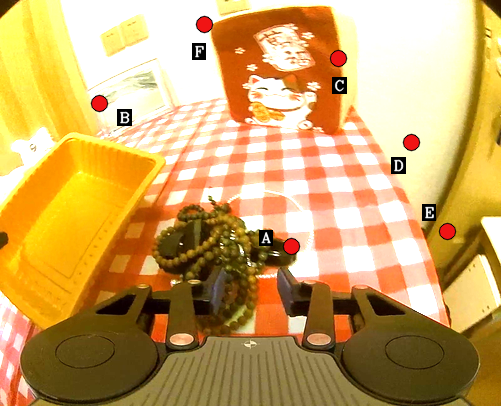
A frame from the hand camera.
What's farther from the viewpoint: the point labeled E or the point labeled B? the point labeled E
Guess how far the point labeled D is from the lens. about 0.62 m
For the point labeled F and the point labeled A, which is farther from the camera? the point labeled F
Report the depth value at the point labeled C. about 0.26 m
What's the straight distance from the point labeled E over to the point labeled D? about 0.40 m
